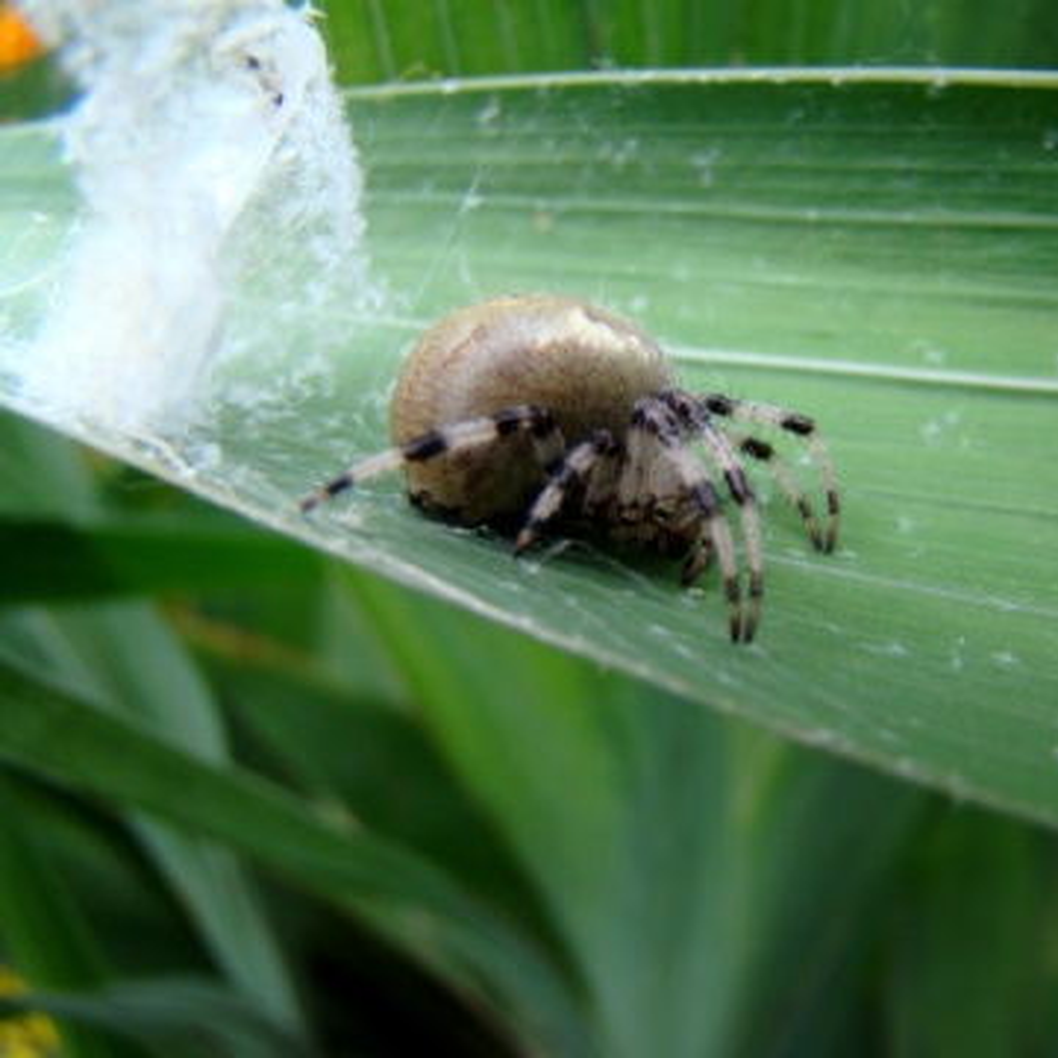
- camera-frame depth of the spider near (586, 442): 10.0 centimeters
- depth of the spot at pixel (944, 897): 10.9 centimeters
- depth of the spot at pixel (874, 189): 9.5 centimeters
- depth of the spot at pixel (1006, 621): 7.8 centimeters
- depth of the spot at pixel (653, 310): 9.9 centimeters
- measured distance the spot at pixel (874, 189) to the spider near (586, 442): 1.8 centimeters
